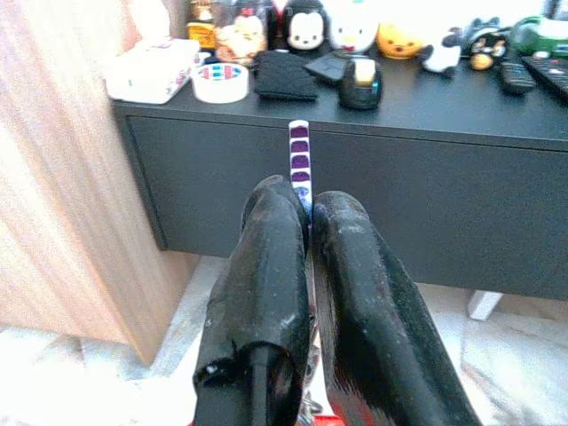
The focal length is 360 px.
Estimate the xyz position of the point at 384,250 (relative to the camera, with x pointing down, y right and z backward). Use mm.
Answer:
(8, 19, -68)

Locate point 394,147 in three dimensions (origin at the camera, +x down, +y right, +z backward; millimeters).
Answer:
(-90, 169, -537)

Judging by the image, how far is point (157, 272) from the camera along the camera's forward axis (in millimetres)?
785

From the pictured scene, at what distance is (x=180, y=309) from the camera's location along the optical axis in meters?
0.92

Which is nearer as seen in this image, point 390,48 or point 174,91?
point 174,91

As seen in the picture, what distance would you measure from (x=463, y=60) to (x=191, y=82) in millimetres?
551

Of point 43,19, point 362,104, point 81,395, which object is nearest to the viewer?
point 43,19

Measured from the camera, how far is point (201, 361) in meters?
0.06

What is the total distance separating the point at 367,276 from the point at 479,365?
0.94 metres

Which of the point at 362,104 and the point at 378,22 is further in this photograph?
the point at 378,22

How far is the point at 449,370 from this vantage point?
0.200 feet

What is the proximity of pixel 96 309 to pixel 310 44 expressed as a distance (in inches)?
26.41

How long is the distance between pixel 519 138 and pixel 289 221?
0.55 meters

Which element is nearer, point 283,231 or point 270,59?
point 283,231

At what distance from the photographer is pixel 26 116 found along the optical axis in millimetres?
426

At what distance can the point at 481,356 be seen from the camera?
830mm

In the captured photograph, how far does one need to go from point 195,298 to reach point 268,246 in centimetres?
95.0

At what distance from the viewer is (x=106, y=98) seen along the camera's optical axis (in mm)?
557

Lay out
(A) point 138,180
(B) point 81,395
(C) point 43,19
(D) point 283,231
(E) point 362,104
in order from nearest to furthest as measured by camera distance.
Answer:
(D) point 283,231
(C) point 43,19
(E) point 362,104
(A) point 138,180
(B) point 81,395

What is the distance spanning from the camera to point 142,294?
0.73m

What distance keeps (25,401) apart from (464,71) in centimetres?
112.6

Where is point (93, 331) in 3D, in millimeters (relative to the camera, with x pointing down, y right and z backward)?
(256, -389, -737)

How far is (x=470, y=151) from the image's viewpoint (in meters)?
0.52
